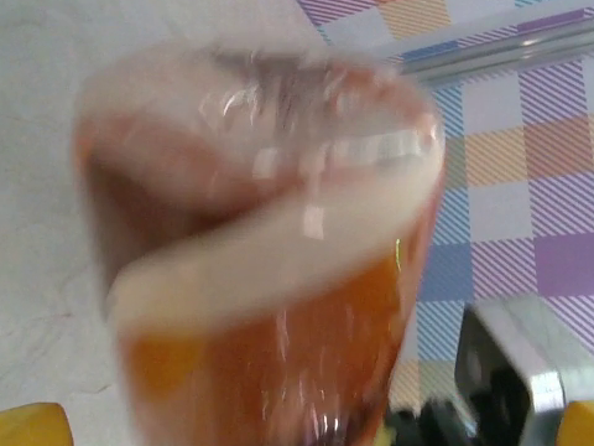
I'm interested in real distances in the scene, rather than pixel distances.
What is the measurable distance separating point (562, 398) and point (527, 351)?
15 millimetres

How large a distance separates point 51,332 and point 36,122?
122mm

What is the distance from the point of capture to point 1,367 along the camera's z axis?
0.251m

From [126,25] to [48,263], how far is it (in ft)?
0.607

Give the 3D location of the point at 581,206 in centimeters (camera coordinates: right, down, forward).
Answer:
(40.3, -2.4, 67.6)

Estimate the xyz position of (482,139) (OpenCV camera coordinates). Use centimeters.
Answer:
(29.4, -13.2, 76.7)

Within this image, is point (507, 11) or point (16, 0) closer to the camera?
point (16, 0)

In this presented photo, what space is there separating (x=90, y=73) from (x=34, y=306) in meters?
0.155

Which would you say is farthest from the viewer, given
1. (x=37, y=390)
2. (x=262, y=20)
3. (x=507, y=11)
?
(x=507, y=11)

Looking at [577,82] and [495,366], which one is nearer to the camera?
[495,366]

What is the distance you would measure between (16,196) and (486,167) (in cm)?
66.3

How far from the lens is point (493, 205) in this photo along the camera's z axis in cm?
73.4

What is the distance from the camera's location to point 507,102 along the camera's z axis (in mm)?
761

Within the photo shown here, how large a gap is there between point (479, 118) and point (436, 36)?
14.4 centimetres

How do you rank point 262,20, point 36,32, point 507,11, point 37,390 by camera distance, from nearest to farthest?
point 37,390
point 36,32
point 262,20
point 507,11

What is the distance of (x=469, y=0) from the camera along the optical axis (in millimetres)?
676

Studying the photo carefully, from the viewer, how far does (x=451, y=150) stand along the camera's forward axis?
0.785 m

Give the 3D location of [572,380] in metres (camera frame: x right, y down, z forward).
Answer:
(0.073, 0.042, 0.123)

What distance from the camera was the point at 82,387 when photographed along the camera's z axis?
29.2 cm

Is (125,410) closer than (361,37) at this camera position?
Yes

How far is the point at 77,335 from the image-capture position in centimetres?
29.4

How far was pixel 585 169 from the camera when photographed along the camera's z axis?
0.685 meters

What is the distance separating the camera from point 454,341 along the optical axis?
71.0 cm
